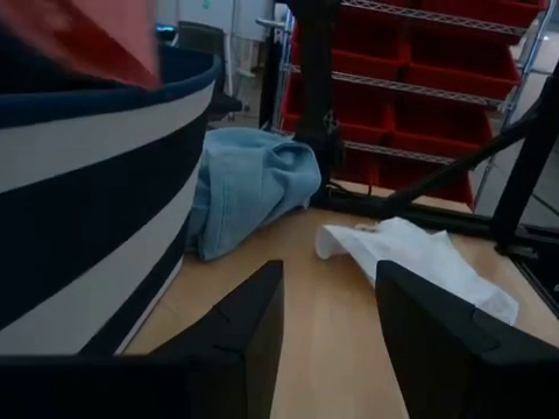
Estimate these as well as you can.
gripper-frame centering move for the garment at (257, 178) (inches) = left: 2.7, down: 3.0
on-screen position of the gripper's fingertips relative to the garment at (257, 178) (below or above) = below
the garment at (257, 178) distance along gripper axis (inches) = 16.1
